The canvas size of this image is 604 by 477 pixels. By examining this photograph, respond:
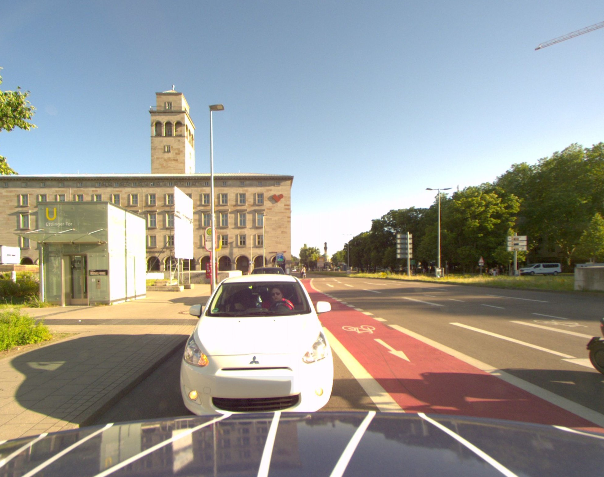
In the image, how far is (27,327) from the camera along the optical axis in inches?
212

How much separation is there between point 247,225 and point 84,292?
44276 mm

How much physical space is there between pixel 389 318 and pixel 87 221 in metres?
12.0

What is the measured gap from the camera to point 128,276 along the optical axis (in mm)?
12194

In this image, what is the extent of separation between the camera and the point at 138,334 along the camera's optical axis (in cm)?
639

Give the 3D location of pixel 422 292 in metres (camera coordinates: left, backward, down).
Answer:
(-6.86, -16.64, 3.21)

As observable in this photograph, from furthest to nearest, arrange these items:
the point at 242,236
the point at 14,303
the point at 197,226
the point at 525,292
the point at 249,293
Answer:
the point at 242,236 → the point at 197,226 → the point at 525,292 → the point at 14,303 → the point at 249,293

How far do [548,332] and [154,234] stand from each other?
58617 millimetres

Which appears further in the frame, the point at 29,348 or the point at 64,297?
the point at 64,297

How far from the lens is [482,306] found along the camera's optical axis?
11126 millimetres

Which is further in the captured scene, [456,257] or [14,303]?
[456,257]

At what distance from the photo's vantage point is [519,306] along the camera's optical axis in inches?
422

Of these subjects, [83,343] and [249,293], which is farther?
[83,343]

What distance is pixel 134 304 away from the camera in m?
11.8

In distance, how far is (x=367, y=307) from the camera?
37.2ft

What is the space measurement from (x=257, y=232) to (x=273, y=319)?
5278cm

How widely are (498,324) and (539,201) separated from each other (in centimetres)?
7077

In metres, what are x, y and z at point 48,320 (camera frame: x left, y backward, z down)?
(7.92, -7.80, 2.53)

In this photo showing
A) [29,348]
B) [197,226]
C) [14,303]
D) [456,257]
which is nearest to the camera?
[29,348]

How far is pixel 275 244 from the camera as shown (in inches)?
2208

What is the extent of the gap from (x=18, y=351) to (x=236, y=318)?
14.6ft

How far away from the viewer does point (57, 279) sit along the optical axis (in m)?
10.3

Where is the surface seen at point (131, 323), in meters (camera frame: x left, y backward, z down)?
(5.02, -7.53, 2.48)
